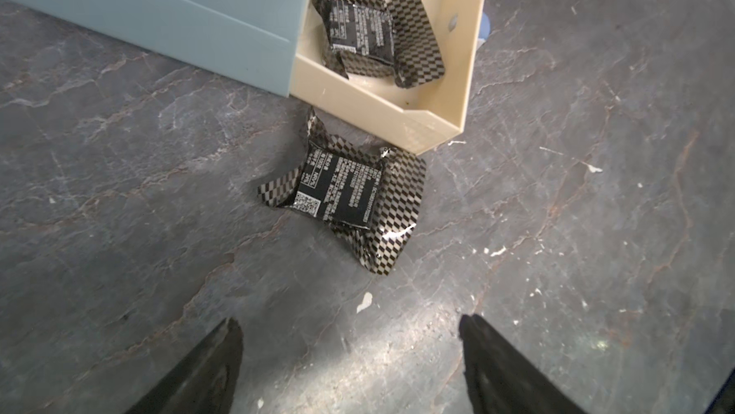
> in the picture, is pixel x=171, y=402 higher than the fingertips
No.
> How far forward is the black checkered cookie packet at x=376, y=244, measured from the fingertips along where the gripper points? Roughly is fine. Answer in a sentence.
The approach-axis offset between the TCP and the black checkered cookie packet at x=376, y=244 is 55 millimeters.
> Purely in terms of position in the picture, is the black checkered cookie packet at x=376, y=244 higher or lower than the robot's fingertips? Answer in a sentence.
The black checkered cookie packet at x=376, y=244 is higher in the picture.
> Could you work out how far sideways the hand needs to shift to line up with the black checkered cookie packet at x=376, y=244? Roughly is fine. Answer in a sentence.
Relative to the jaws, the side-to-side position of the black checkered cookie packet at x=376, y=244 is 14 millimeters right.
